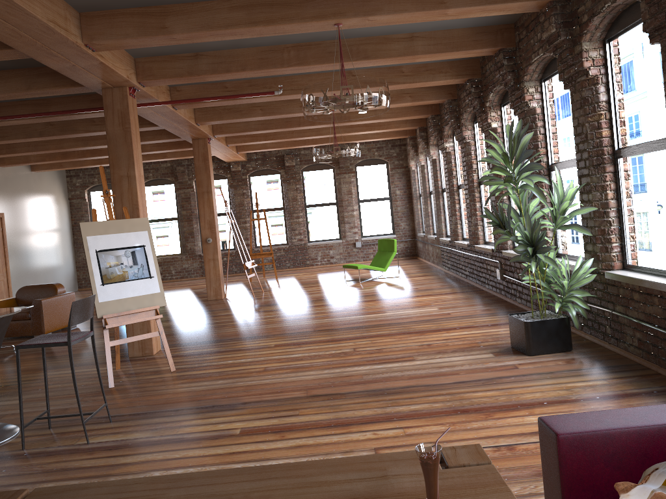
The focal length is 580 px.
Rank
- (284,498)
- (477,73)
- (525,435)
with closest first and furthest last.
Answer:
(284,498) → (525,435) → (477,73)

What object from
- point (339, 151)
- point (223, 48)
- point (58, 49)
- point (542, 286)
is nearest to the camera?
point (58, 49)

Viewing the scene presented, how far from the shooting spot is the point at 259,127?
35.9 ft

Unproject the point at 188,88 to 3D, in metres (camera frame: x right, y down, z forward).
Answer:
(-2.00, -1.87, 8.00)

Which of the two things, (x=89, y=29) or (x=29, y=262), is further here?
(x=29, y=262)

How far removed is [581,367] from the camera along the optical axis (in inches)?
182

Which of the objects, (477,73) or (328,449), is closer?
(328,449)

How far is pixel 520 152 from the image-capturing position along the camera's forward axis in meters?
5.05

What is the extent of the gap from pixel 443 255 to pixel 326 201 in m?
4.82

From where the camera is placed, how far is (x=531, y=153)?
483 centimetres

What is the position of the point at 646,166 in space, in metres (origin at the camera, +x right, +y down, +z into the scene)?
(2.48, -0.45, 4.56)

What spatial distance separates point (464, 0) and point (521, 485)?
399 cm

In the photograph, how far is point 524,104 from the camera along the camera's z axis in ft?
21.7

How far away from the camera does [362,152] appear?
51.8 ft

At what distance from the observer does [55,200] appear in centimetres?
1494

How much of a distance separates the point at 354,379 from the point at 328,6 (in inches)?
128

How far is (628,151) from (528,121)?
1906 millimetres

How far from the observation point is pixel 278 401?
4.49m

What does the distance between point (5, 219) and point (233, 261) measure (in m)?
5.61

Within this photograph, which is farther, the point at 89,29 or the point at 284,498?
the point at 89,29

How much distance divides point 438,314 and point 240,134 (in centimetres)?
566

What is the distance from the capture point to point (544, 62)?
6184mm

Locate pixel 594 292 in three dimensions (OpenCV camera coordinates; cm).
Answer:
(240, 64, 529)
